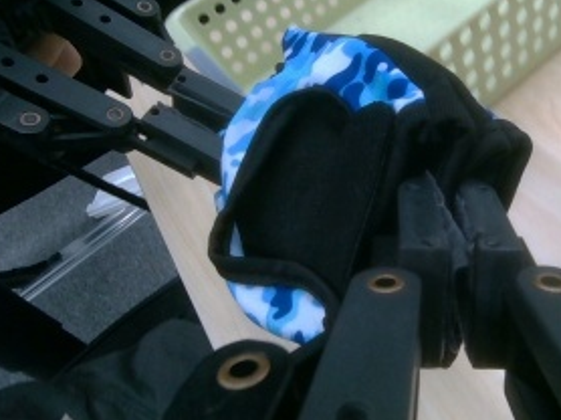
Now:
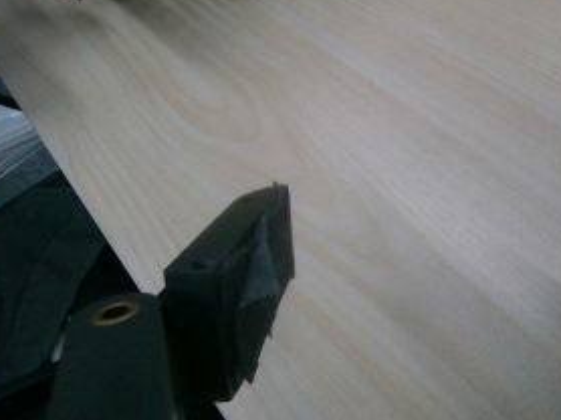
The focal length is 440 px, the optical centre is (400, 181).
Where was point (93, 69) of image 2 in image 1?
hidden
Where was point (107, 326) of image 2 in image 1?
on the gripper
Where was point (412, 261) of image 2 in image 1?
out of view
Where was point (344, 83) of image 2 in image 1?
hidden
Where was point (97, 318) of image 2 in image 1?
on the gripper
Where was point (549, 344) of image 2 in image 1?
out of view
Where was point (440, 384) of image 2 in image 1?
out of view
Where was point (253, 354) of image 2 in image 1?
on the gripper
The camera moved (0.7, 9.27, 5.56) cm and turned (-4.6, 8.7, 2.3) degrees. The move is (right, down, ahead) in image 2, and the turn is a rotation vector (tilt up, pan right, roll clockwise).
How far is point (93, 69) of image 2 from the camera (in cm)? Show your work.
Match in image 1: hidden, so can't triangulate
Estimated depth ≈ 20.8 cm
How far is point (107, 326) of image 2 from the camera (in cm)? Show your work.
Match in image 1: it moves with the camera, so can't triangulate
Estimated depth ≈ 6.1 cm
